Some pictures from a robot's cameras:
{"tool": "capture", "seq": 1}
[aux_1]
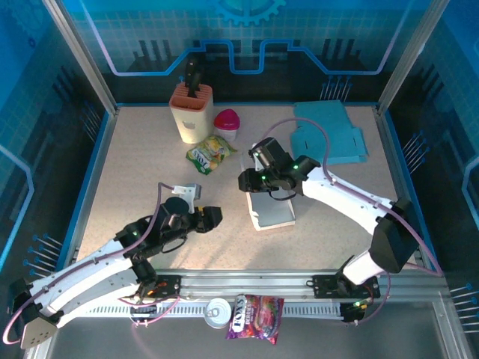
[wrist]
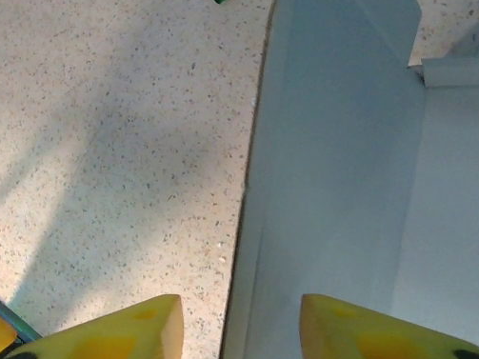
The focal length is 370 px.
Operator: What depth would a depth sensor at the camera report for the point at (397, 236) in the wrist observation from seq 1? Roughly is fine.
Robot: 22 centimeters
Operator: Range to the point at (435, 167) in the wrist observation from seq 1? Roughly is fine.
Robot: 22 centimeters
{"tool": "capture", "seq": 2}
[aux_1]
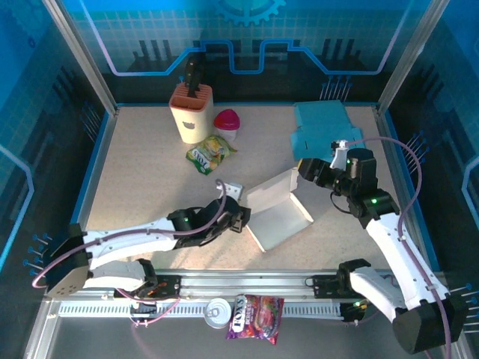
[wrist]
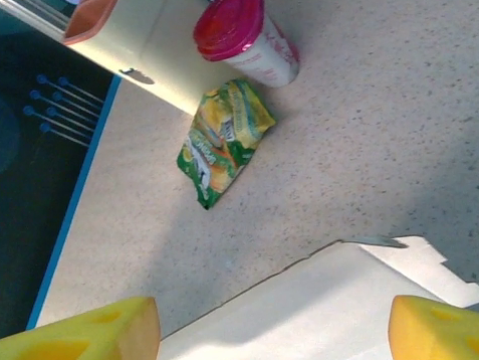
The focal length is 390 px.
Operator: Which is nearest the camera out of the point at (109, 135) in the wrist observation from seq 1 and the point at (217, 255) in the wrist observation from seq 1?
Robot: the point at (217, 255) in the wrist observation from seq 1
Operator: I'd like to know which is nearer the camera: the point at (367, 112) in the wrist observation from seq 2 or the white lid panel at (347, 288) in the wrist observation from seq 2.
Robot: the white lid panel at (347, 288) in the wrist observation from seq 2
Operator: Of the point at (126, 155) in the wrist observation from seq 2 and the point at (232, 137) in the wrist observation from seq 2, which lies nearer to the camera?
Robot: the point at (232, 137) in the wrist observation from seq 2
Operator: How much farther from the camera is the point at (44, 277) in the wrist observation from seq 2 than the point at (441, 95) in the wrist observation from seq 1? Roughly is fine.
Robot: 59 centimeters
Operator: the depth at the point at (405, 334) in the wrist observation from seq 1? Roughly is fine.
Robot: 7 centimeters
